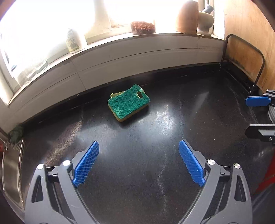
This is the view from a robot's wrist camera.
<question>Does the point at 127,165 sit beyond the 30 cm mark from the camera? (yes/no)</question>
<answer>no</answer>
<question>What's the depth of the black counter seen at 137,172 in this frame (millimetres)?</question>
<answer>194 mm</answer>
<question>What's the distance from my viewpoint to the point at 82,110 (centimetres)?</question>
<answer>32.5 cm</answer>
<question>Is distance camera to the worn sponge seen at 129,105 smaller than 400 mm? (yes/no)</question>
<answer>yes</answer>
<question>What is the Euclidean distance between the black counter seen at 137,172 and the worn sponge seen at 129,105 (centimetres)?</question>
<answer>16.1 cm</answer>
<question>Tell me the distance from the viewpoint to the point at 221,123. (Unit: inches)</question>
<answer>9.2 in</answer>
